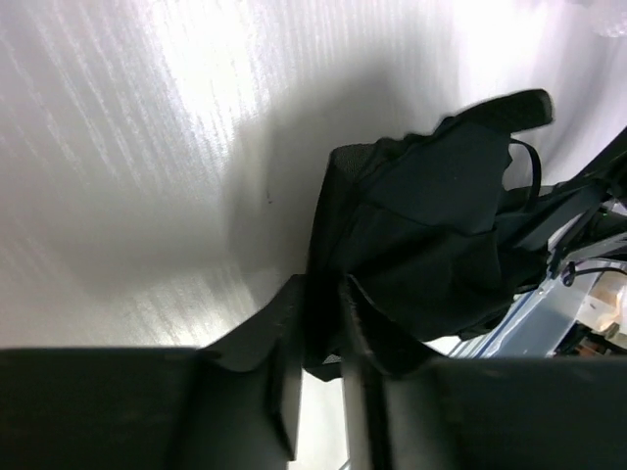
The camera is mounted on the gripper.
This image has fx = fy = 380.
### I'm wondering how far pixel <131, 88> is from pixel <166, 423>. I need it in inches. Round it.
3 inches

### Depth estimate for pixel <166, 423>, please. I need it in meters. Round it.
0.03 meters

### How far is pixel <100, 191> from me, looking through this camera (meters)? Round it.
0.10 meters

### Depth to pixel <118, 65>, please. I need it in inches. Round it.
4 inches

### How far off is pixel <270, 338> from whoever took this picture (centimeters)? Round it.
8 centimeters

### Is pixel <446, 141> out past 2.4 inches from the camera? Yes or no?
yes

